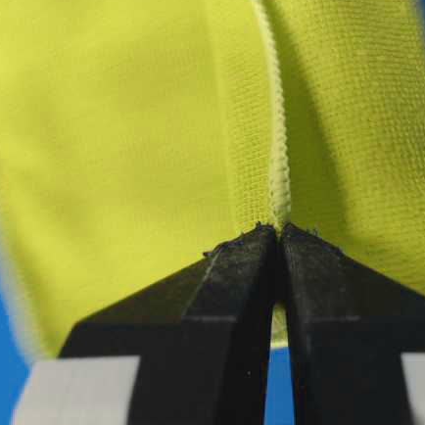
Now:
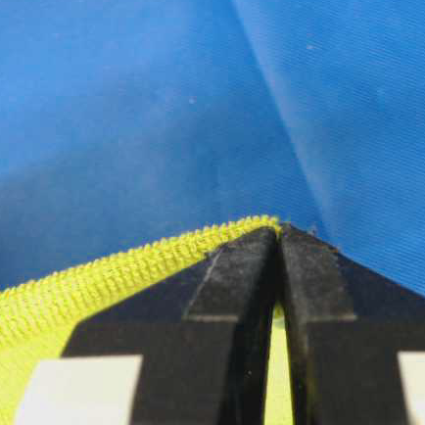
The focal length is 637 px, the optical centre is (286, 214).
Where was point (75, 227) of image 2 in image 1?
out of view
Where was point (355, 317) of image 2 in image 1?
on the gripper
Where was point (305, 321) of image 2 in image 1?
on the gripper
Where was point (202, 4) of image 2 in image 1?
out of view
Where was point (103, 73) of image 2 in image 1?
out of view
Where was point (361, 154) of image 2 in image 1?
out of view
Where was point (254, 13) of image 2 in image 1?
out of view
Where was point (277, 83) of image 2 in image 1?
out of view
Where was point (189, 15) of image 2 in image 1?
out of view
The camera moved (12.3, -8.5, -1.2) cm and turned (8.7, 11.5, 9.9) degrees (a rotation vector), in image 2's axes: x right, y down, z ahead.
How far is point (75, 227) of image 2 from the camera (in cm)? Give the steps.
In image 1: out of view, so can't triangulate
Depth by eye ≈ 25.3 cm
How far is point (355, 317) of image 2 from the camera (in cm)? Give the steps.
In image 1: it moves with the camera, so can't triangulate
Depth by eye ≈ 8.8 cm
